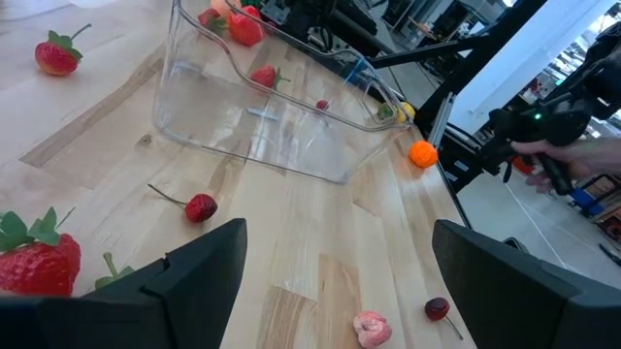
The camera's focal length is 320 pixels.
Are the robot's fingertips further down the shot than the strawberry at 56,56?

Yes.

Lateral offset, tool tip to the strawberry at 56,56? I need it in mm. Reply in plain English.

Lining my fingers up with the strawberry at 56,56 takes a sideways move of 186 mm left.

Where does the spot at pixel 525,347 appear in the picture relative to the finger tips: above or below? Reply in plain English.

The spot at pixel 525,347 appears below the finger tips in the picture.

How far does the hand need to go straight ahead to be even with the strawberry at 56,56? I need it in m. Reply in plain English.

The forward distance from the fingertips along the gripper's axis to the strawberry at 56,56 is 0.131 m.

